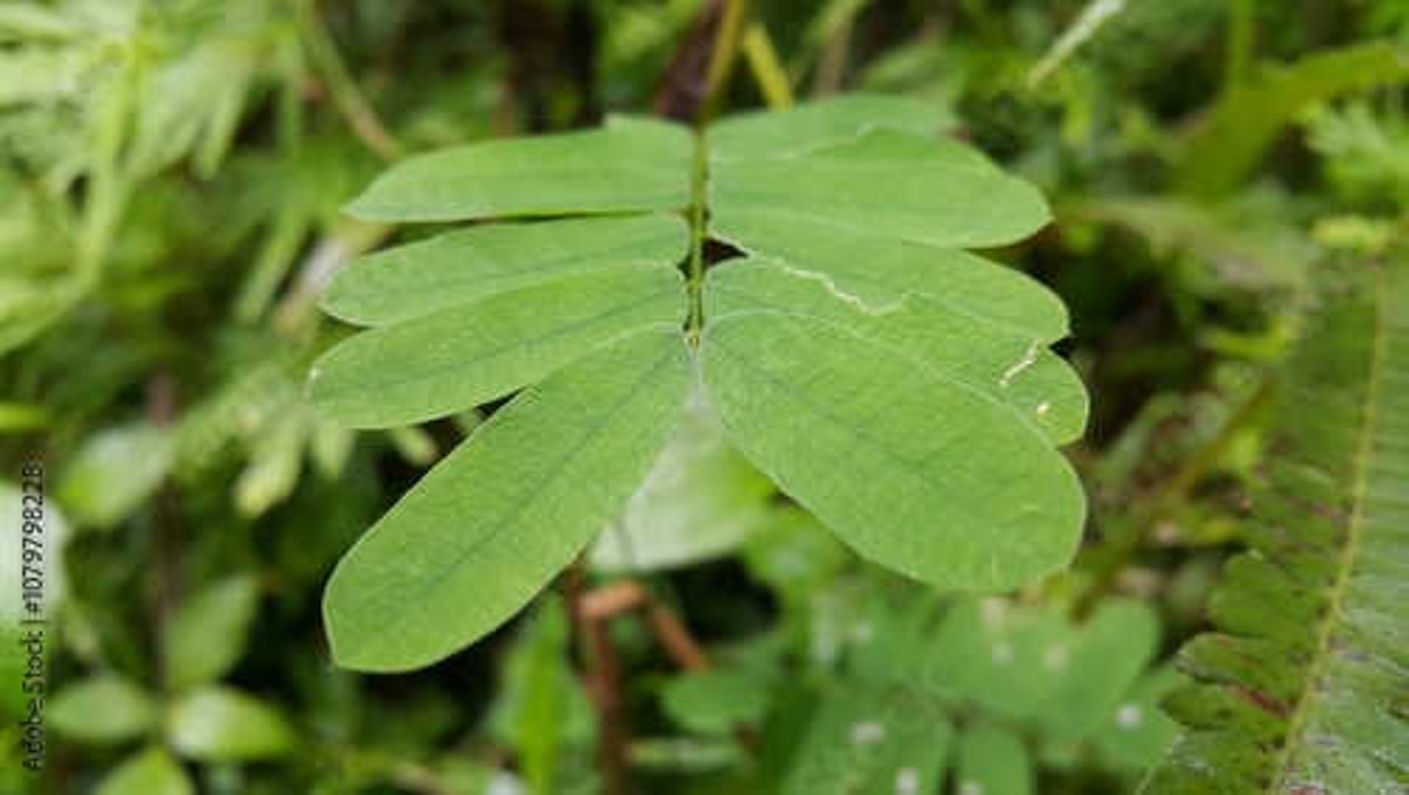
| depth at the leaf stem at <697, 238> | 0.22 metres |
